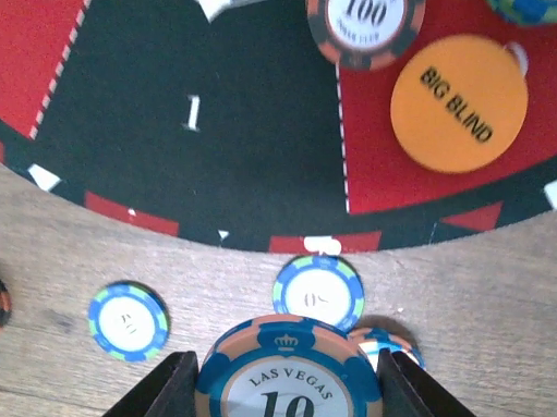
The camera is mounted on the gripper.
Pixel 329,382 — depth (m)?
around 0.07 metres
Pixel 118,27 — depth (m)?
around 0.17 metres
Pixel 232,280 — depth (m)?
around 0.19 metres
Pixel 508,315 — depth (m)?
around 0.18 metres
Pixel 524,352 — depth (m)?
around 0.18 metres
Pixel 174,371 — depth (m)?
around 0.08 metres
